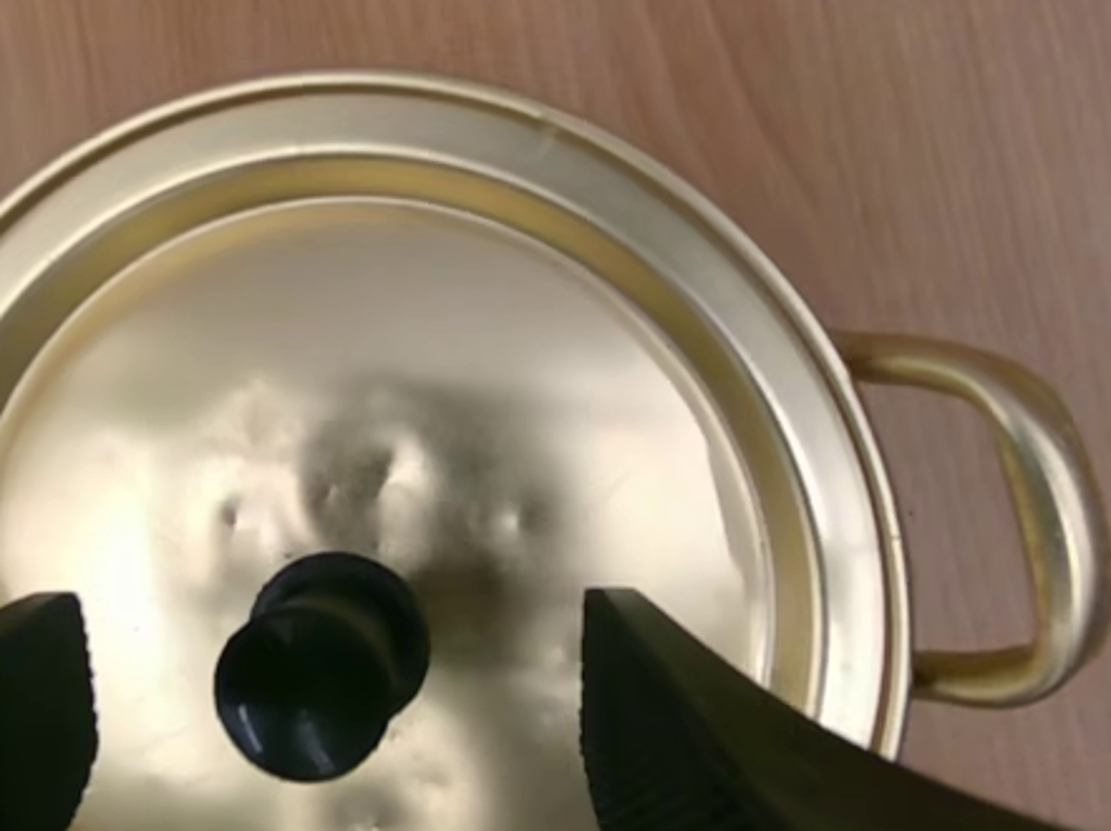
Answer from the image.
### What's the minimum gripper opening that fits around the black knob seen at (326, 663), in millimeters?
roughly 24 mm

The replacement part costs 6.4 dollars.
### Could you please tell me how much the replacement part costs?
The replacement part costs 6.4 dollars.

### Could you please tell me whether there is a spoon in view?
No, there is no spoon in view.

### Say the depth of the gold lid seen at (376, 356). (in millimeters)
roughly 160 mm

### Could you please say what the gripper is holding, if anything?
Nothing, it appears empty

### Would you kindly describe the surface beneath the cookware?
It is a brown surface with a wood-grain look.

